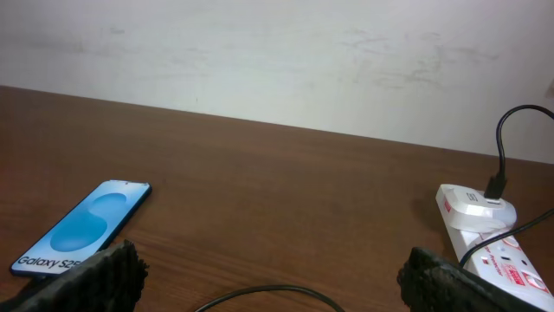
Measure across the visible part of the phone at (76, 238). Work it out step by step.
Real size ≈ 15.4 cm
Endpoints: (37, 275), (138, 183)
Size in the image = √((138 − 37)² + (275 − 183)²) = 137 px
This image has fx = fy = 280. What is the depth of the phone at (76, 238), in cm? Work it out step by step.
Distance = focal length × real size ÷ size in the image = 280 × 15.4 ÷ 137 = 31.5 cm
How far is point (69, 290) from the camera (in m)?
0.064
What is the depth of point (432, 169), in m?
0.504
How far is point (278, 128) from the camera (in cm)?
62.9
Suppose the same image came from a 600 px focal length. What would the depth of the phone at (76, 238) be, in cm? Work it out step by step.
Distance = focal length × real size ÷ size in the image = 600 × 15.4 ÷ 137 = 67.4 cm
